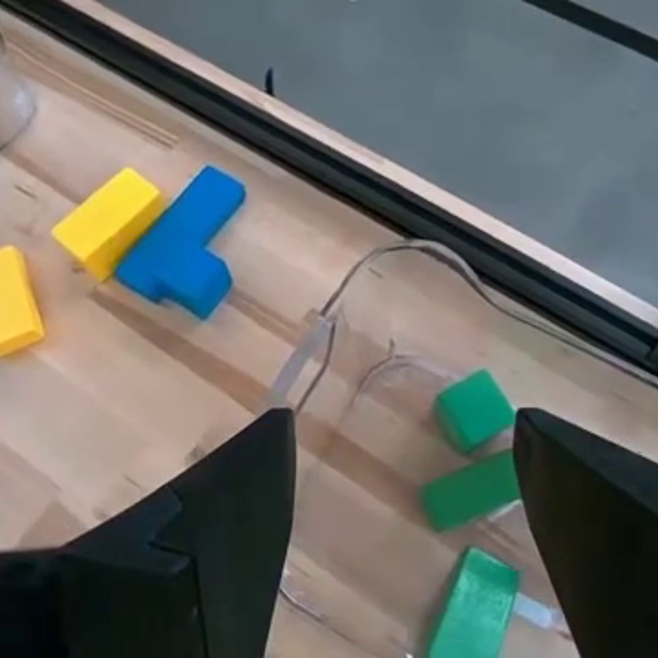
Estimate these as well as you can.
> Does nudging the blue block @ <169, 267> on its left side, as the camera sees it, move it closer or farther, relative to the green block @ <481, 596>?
closer
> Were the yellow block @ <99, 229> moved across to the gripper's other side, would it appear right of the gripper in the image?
yes
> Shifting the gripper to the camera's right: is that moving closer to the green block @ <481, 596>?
yes
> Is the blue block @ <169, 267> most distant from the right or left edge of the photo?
right
